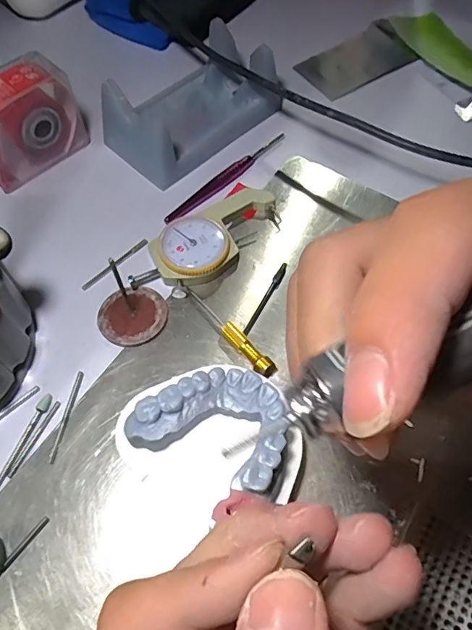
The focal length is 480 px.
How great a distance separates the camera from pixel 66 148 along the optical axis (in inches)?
12.01

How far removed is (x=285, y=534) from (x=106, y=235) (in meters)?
0.206

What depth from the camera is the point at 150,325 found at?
0.801 ft

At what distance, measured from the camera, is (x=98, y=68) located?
409mm

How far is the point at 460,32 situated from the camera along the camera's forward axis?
1.226ft

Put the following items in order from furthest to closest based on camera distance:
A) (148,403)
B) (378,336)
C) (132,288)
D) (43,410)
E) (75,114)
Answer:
(75,114), (132,288), (43,410), (148,403), (378,336)

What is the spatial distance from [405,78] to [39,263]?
0.282 m

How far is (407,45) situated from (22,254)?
0.306m

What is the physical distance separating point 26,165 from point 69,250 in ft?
0.261

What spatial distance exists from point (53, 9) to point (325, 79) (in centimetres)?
21.4

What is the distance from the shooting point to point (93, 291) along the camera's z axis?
0.257m

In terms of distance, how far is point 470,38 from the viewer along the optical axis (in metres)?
0.368

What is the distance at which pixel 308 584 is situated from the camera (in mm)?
106

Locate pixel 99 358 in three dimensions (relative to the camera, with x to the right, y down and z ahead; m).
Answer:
(-0.067, 0.021, 0.238)

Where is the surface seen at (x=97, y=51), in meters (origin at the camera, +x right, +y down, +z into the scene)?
(-0.115, -0.218, 0.401)

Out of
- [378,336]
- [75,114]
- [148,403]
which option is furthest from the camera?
[75,114]

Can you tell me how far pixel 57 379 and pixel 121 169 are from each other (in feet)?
0.462

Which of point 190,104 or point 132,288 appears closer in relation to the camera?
point 132,288

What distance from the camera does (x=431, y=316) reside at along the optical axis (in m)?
0.087

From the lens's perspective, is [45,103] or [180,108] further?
[180,108]

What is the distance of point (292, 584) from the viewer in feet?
0.347

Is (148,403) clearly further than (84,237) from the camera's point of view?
No

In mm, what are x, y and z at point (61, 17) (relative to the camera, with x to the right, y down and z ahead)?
(-139, -237, 385)
